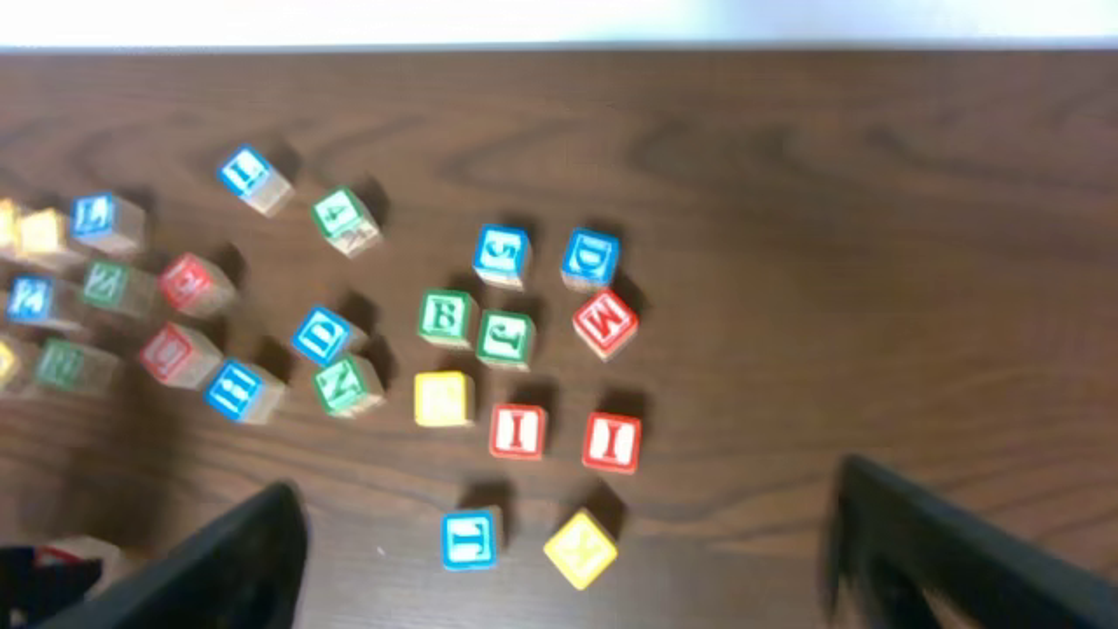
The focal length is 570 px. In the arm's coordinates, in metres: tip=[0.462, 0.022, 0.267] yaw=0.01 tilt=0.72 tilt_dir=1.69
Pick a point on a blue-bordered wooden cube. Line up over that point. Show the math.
Blue-bordered wooden cube: pixel (502, 255)
Where the gripper would land: (594, 492)
Gap right in the image ≈ -0.057 m
Gap up in the image ≈ 0.145 m
Image right, in the arm's axes = (cos(yaw), sin(yaw)) = (cos(0.01), sin(0.01)) = (1.000, 0.010)
Image up, in the arm's axes = (-sin(yaw), cos(yaw)) = (-0.010, 1.000)
Move = gap right · image right + gap up · image up = -0.057 · (1.000, 0.010) + 0.145 · (-0.010, 1.000) = (-0.058, 0.144) m
Goal = tip + move = (0.462, 0.022) + (-0.058, 0.144) = (0.404, 0.166) m
Distance to move = √((-0.058)² + 0.144²) = 0.155 m
Lined up before moving (within 0.02 m)? 0.155 ≥ 0.02, so no
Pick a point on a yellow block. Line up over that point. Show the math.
Yellow block: pixel (441, 385)
Where the gripper would land: (594, 492)
Gap right in the image ≈ -0.092 m
Gap up in the image ≈ 0.062 m
Image right, in the arm's axes = (cos(yaw), sin(yaw)) = (cos(0.01), sin(0.01)) = (1.000, 0.010)
Image up, in the arm's axes = (-sin(yaw), cos(yaw)) = (-0.010, 1.000)
Move = gap right · image right + gap up · image up = -0.092 · (1.000, 0.010) + 0.062 · (-0.010, 1.000) = (-0.093, 0.061) m
Goal = tip + move = (0.462, 0.022) + (-0.093, 0.061) = (0.369, 0.083) m
Distance to move = √((-0.093)² + 0.061²) = 0.111 m
Lined up before moving (within 0.02 m)? 0.111 ≥ 0.02, so no
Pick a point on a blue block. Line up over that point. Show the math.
Blue block: pixel (467, 525)
Where the gripper would land: (594, 492)
Gap right in the image ≈ -0.073 m
Gap up in the image ≈ -0.019 m
Image right, in the arm's axes = (cos(yaw), sin(yaw)) = (cos(0.01), sin(0.01)) = (1.000, 0.010)
Image up, in the arm's axes = (-sin(yaw), cos(yaw)) = (-0.010, 1.000)
Move = gap right · image right + gap up · image up = -0.073 · (1.000, 0.010) + (-0.019) · (-0.010, 1.000) = (-0.073, -0.020) m
Goal = tip + move = (0.462, 0.022) + (-0.073, -0.020) = (0.389, 0.002) m
Distance to move = √((-0.073)² + (-0.020)²) = 0.076 m
Lined up before moving (within 0.02 m)? 0.076 ≥ 0.02, so no
